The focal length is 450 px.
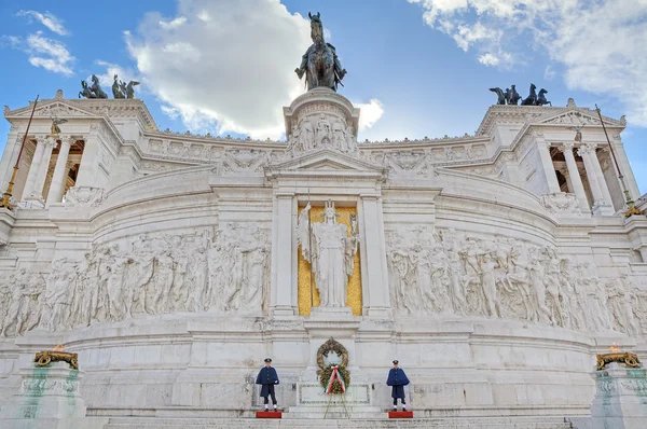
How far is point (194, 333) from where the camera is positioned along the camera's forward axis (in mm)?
13242

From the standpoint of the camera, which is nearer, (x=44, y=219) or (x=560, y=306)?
(x=560, y=306)

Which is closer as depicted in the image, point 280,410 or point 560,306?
point 280,410

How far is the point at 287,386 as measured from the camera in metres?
12.3

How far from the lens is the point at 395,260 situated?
598 inches

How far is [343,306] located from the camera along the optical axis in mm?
13500

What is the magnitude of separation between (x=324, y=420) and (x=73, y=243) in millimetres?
13746

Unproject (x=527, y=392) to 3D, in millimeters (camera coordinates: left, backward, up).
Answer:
(-6032, -13359, -5268)

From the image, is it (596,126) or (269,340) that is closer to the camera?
(269,340)

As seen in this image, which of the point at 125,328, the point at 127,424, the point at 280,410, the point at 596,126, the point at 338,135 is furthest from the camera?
the point at 596,126

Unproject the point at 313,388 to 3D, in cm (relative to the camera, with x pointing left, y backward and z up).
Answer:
(26, -1153, -444)

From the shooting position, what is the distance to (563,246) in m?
20.0

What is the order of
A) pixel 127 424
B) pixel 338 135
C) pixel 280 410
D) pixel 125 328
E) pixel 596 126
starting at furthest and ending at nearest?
pixel 596 126 > pixel 338 135 > pixel 125 328 > pixel 280 410 > pixel 127 424

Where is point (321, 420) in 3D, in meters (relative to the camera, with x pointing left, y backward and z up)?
(0.03, -9.65, -4.40)

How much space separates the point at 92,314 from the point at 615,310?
21326 millimetres

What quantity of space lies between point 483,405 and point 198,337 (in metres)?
8.19

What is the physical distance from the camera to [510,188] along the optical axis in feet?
61.9

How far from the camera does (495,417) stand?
9.96 meters

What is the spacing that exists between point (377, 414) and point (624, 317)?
48.4 ft

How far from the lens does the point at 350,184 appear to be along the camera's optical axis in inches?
620

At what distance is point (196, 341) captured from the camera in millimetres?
13227

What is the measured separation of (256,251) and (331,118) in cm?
1045

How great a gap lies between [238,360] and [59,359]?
5.24 metres
